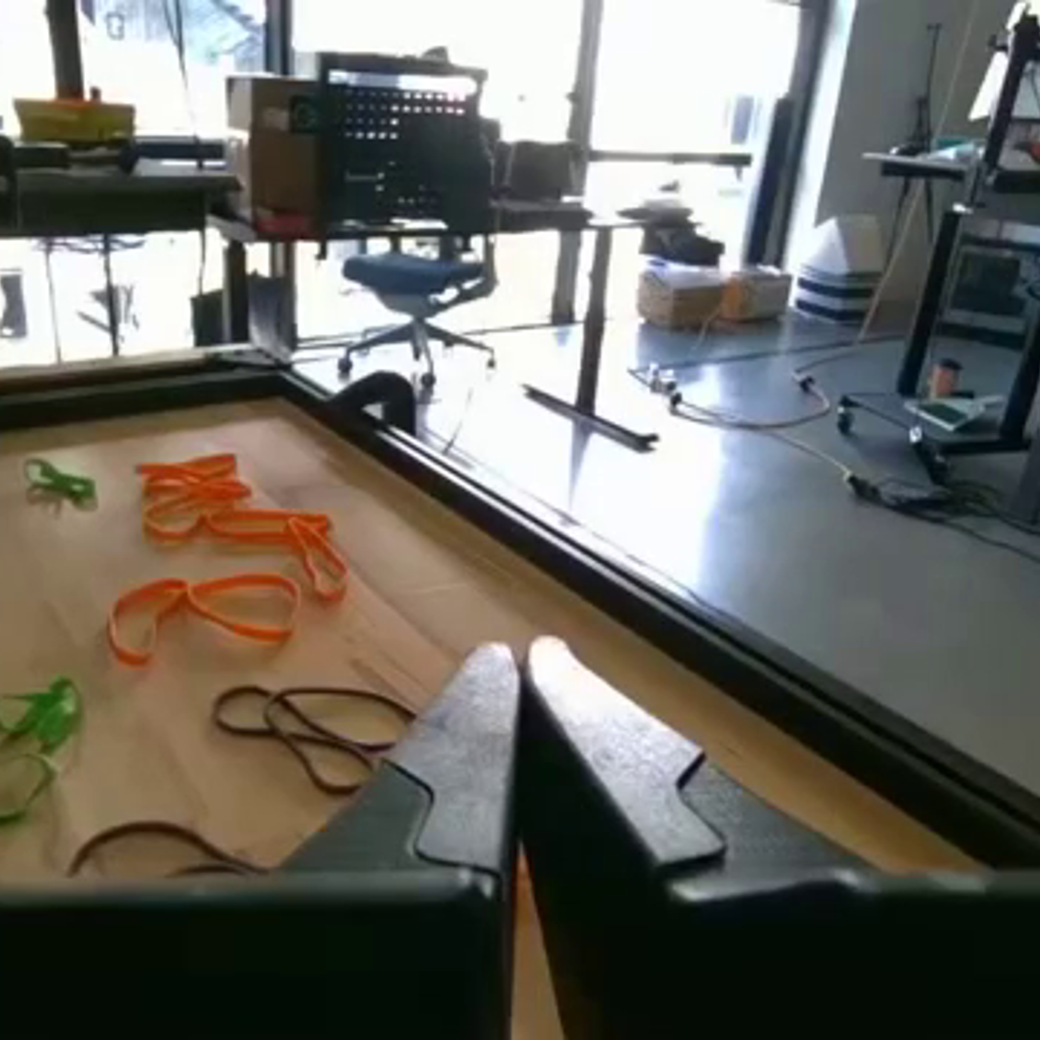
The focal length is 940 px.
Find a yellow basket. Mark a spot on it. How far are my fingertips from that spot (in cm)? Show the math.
Where the fingertips would meet: pixel (528, 681), depth ≈ 10.9 cm
Yellow basket: pixel (56, 119), depth ≈ 121.5 cm
Ahead = object depth - fingertip depth = 121.5 - 10.9 = 110.6 cm
Right of the fingertips ≈ -50.9 cm
Down from the fingertips ≈ -54.3 cm
Straight-line distance = √(ahead² + right² + down²) = √(110.6² + (-50.9)² + (-54.3)²) = 133.3 cm
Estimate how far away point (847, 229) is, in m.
4.985
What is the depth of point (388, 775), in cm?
7.2
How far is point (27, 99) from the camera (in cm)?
120.4
